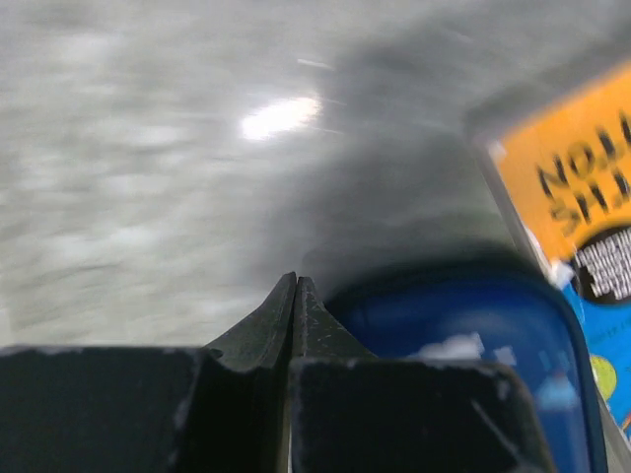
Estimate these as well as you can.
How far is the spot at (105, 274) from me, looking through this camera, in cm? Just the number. 17.9
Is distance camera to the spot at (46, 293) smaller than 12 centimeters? Nope
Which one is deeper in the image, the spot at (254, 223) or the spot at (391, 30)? spot at (254, 223)
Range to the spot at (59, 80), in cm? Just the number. 15.3
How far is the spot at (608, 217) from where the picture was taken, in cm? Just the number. 14.7
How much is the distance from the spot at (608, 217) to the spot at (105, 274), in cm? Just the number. 21.5
